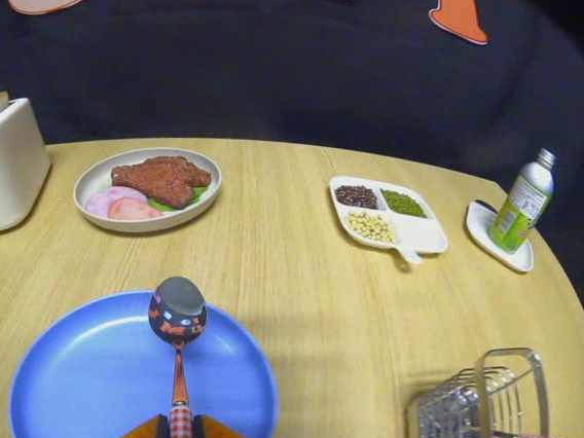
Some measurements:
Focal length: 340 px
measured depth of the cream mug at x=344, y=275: cream mug not visible
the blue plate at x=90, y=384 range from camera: 19.0 centimetres
